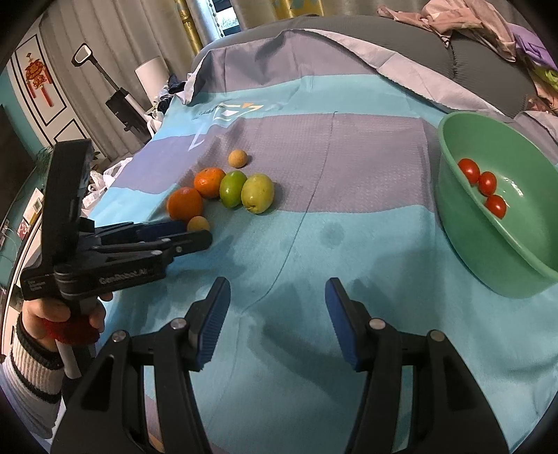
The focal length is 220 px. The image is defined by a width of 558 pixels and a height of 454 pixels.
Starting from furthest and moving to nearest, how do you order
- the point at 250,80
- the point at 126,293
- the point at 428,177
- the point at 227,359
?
1. the point at 250,80
2. the point at 126,293
3. the point at 428,177
4. the point at 227,359

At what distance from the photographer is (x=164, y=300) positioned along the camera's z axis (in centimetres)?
17.7

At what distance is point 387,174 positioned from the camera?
7.58 inches

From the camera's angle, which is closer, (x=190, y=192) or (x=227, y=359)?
(x=227, y=359)

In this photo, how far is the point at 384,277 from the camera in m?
0.14

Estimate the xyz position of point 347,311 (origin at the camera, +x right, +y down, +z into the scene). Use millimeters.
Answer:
(29, 36, 84)

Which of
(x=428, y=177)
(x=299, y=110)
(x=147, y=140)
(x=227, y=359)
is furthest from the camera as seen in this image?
(x=147, y=140)

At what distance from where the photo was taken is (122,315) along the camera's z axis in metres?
0.18

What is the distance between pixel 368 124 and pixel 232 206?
205mm

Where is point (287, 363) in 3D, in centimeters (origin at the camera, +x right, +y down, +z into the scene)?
(0.5, 9.0, 12.3)

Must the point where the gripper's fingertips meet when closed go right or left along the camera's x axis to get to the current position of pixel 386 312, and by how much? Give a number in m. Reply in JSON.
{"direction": "right", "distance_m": 0.068}

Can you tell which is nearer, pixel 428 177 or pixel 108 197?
pixel 428 177

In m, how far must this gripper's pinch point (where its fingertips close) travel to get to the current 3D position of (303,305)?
0.03

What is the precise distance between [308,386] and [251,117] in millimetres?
363

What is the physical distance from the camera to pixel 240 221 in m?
0.23

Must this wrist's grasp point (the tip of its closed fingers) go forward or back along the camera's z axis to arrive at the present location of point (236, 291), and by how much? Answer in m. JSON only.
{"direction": "forward", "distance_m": 0.046}

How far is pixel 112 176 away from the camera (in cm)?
59.8

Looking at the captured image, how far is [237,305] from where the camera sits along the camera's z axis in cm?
16.4

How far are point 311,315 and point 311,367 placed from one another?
0.04 m

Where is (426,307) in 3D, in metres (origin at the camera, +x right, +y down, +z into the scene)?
(0.097, 0.053, 0.111)

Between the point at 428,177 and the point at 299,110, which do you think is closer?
the point at 428,177

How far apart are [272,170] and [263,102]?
26.3 cm

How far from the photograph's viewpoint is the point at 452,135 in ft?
0.51

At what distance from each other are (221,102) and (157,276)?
1.728ft

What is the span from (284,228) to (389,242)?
0.10 metres

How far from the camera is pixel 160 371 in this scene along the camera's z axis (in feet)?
0.16

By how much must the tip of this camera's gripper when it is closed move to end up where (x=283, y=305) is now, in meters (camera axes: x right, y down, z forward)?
(0.001, 0.022, 0.026)
